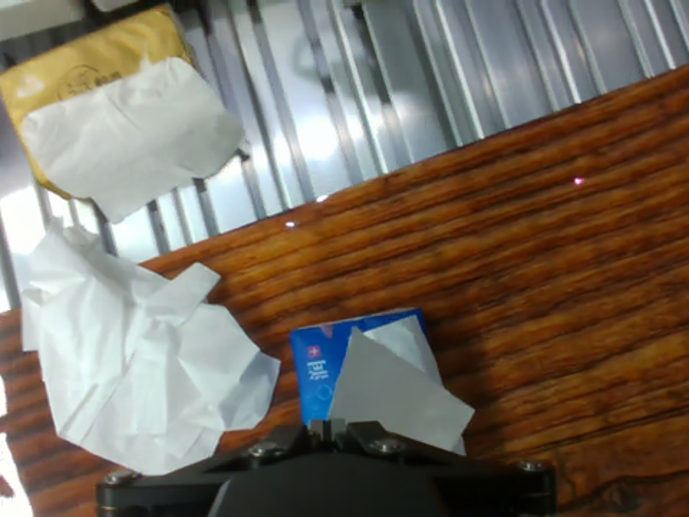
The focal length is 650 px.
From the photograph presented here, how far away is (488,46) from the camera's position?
521 millimetres

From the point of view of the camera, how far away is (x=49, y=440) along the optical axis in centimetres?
47.4

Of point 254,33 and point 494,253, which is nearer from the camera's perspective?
point 494,253

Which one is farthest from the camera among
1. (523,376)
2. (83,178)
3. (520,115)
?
(520,115)

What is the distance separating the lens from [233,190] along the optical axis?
1.652ft

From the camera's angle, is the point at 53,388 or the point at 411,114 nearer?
the point at 53,388

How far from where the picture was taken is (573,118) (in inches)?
20.04

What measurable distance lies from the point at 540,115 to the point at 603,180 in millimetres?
70

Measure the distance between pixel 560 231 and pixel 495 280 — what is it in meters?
0.063

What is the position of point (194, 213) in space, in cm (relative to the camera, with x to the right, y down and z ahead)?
(-11.6, -3.5, 50.0)

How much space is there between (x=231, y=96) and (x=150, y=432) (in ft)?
0.859

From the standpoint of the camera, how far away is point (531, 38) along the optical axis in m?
0.521

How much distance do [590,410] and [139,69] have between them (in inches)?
15.96

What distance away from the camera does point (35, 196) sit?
1.653ft

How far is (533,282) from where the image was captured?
49.0cm

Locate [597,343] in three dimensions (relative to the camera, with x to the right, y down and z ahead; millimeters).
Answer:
(187, 63, 482)

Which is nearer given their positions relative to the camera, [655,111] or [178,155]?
[178,155]

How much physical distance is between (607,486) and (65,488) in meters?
0.388

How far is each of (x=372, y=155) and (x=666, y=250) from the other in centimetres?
23.3

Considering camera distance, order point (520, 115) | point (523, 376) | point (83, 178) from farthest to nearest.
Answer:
1. point (520, 115)
2. point (523, 376)
3. point (83, 178)

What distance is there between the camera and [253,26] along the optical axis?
20.70 inches

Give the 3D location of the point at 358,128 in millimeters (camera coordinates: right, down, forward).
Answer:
(11, -103, 511)

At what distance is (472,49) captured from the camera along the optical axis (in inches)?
20.49
